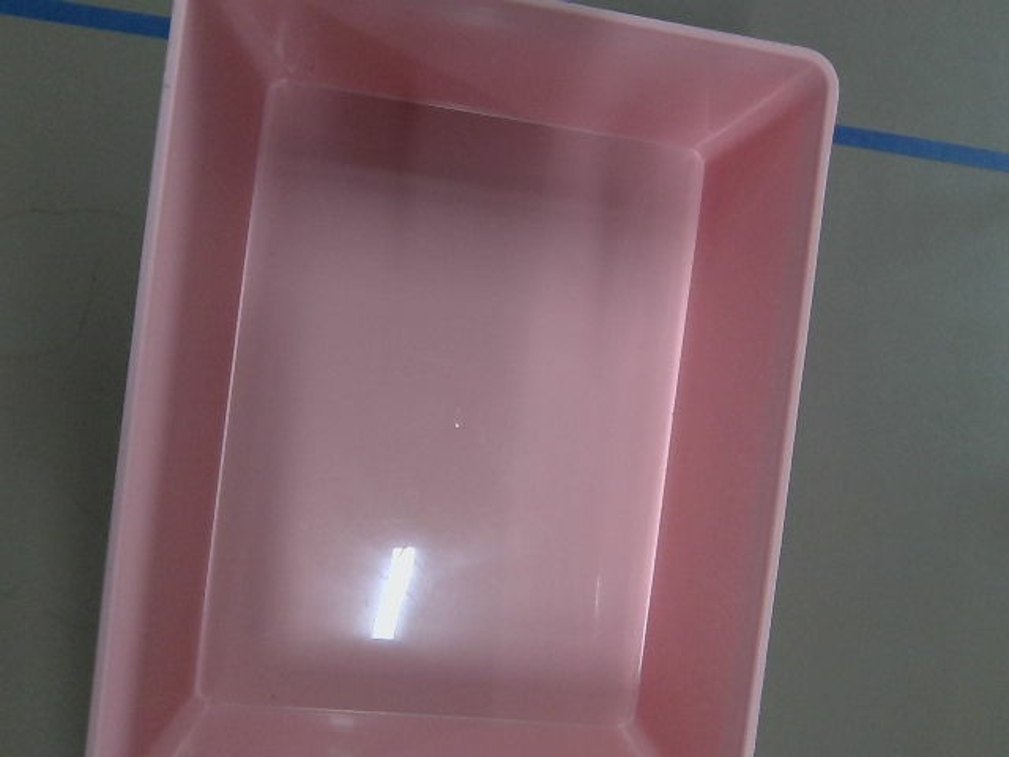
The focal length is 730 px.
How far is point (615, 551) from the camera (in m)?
0.378
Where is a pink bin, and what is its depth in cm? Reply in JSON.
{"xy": [481, 251], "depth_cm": 36.4}
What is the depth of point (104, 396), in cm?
34.5
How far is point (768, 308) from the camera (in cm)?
30.6
